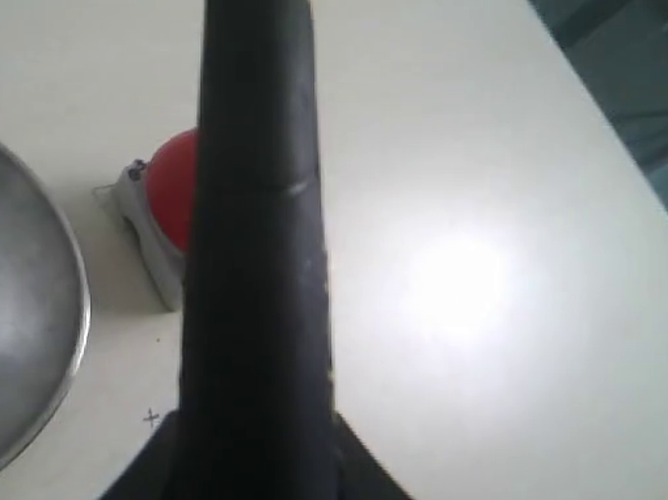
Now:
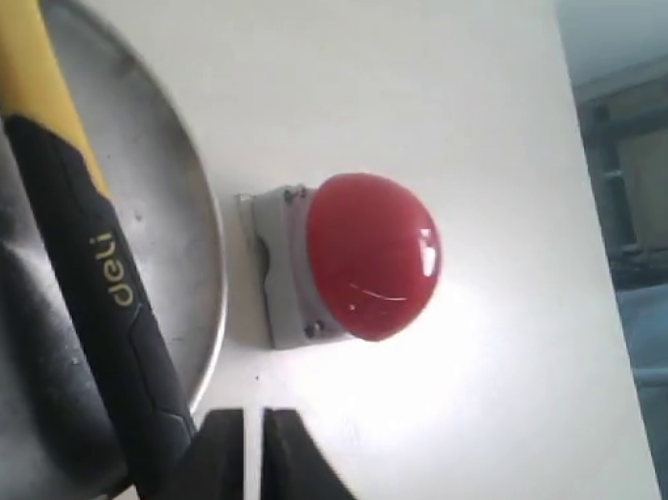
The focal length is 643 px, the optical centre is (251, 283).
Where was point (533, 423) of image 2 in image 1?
[530, 299]
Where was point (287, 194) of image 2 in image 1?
[131, 172]
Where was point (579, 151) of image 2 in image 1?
[529, 21]
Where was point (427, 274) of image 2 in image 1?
hidden
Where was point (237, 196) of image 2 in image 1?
[94, 190]
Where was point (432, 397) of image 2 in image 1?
[382, 306]
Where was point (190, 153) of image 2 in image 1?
[18, 170]
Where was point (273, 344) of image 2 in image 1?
[168, 307]
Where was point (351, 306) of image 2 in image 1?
hidden
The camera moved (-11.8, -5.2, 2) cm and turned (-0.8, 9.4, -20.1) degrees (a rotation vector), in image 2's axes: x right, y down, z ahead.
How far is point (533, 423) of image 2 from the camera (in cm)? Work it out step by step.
In image 1: (530, 299)
Lens distortion: small
With the camera's turn undone = (530, 299) rotated by (0.8, -9.4, 20.1) degrees = (394, 362)
Parallax in x = 394 - 533 = -139 px
Pixels from centre = 394 - 251 = 143 px
Depth = (focal length * move right - pixels from centre * move ahead) / parallax = (643 * (-11.8) - 143 * 2) / (-139) = (-7587.4 - 286) / (-139) = -7873.4 / (-139) = 56.6 cm
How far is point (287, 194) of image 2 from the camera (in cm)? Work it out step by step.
In image 1: (131, 172)
Lens distortion: small
With the camera's turn undone = (131, 172) rotated by (0.8, -9.4, 20.1) degrees = (69, 103)
Parallax in x = 69 - 287 = -218 px
Pixels from centre = 69 - 251 = -182 px
Depth = (focal length * move right - pixels from centre * move ahead) / parallax = (643 * (-11.8) - (-182) * 2) / (-218) = (-7587.4 - (-364)) / (-218) = -7223.4 / (-218) = 33.1 cm
